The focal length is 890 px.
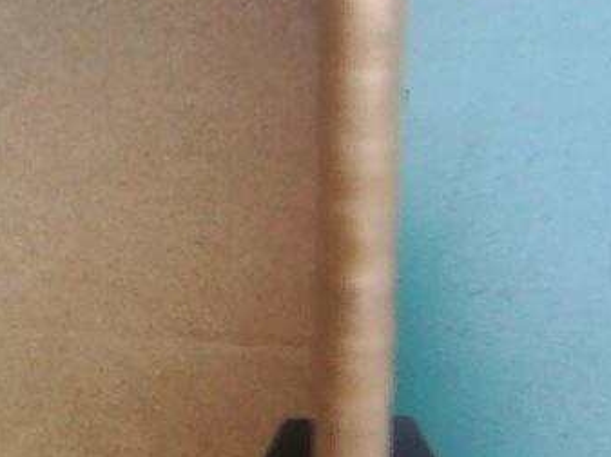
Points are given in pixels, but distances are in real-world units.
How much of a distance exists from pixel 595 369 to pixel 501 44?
0.12m

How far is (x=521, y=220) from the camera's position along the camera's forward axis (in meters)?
0.32

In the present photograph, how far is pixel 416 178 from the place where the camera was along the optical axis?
1.082 feet

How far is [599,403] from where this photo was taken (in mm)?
308

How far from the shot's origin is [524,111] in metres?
0.33

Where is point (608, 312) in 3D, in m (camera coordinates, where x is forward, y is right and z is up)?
(0.312, 0.107, -0.030)

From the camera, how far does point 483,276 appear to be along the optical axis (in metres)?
0.32

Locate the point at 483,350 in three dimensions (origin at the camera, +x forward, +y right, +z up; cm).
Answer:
(31.6, 6.3, -4.4)

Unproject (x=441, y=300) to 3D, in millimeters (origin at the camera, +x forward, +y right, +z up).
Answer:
(321, 49, -26)

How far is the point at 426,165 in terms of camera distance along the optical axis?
0.33m

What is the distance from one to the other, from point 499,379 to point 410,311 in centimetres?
4.0

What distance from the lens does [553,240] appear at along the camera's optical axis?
319 millimetres

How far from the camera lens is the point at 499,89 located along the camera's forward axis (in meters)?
0.33

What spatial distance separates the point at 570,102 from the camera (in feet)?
1.07
